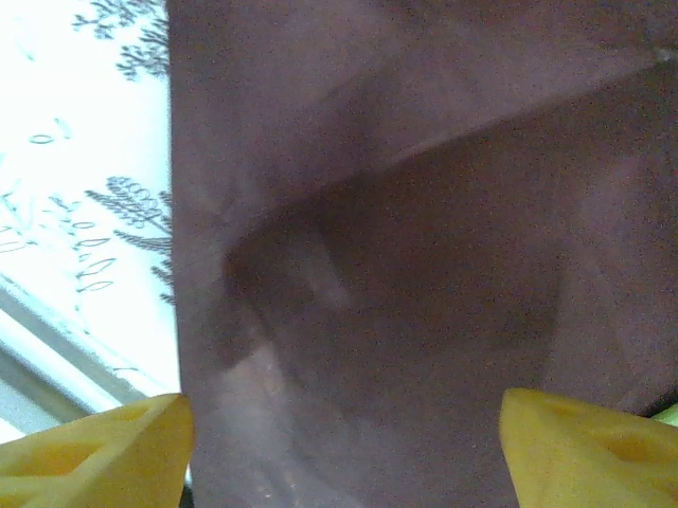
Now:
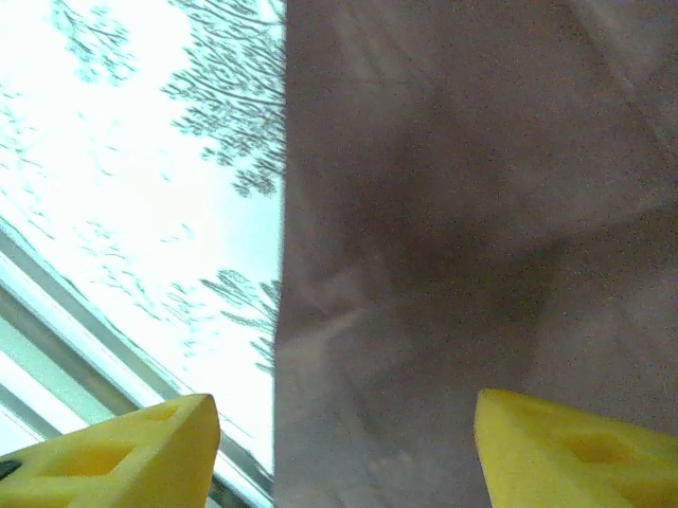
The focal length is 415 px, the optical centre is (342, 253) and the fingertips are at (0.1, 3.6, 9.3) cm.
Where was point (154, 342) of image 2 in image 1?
[35, 275]
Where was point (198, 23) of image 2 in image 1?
out of view
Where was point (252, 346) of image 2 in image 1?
[155, 273]
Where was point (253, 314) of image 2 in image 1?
[155, 233]
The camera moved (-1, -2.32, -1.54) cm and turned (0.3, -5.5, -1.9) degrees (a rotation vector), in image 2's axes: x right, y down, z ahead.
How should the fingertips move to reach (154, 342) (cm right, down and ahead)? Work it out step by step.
In image 1: (35, 275)
Lens distortion: small
Without the rotation = (35, 275) rotated by (-0.3, 5.5, 1.9) degrees = (92, 267)
Parallax in y = 267 - 342 = -75 px
Pixels from centre = 267 - 253 = 14 px
Depth = (focal length · move down - pixels from centre · move ahead) / parallax = (415 · (-2.32) - 14 · (-1.54)) / (-75) = (-962.8 - (-21.56)) / (-75) = -941.24 / (-75) = 12.5 cm
Right of the camera = (x - centre x) · depth / focal length = (154 - 342) · 12.5 / 415 = -5.7 cm
Down from the camera = (y - centre y) · depth / focal length = (342 - 253) · 12.5 / 415 = 2.7 cm
From the fingertips = (right, down, depth) - fingertips = (-5.7, 2.7, 12.5) - (0.1, 3.6, 9.3) = (-5.8, -0.9, 3.2) cm
Between the fingers? no
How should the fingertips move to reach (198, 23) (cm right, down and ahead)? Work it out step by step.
In image 1: out of view, so can't triangulate
Depth ≈ 9.4 cm
Right of the camera = (x - centre x) · depth / focal length = (198 - 342) · 9.4 / 415 = -3.3 cm
Down from the camera = (y - centre y) · depth / focal length = (23 - 253) · 9.4 / 415 = -5.2 cm
From the fingertips = (right, down, depth) - fingertips = (-3.3, -5.2, 9.4) - (0.1, 3.6, 9.3) = (-3.4, -8.8, 0.1) cm
Between the fingers? no
